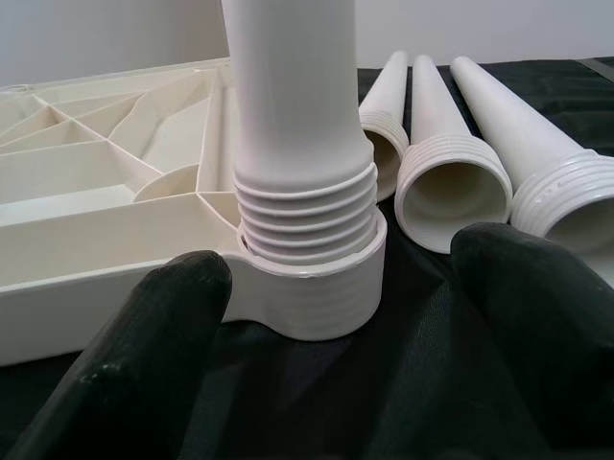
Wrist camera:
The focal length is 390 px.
the spot at [321, 287] camera depth (cm): 12.5
viewer distance to the spot at [304, 143] (cm): 10.7
the spot at [231, 28] z distance from camera (cm): 9.9
straight-line distance the spot at [100, 145] to the spot at [244, 187] (cm): 18.9
the spot at [559, 81] depth estimate (cm): 45.2
Distance (the spot at [231, 28], the spot at [559, 81]) (cm): 48.8
viewer distance to the spot at [100, 145] (cm): 25.5
the spot at [304, 143] to the spot at [321, 287] straight line (cm): 4.7
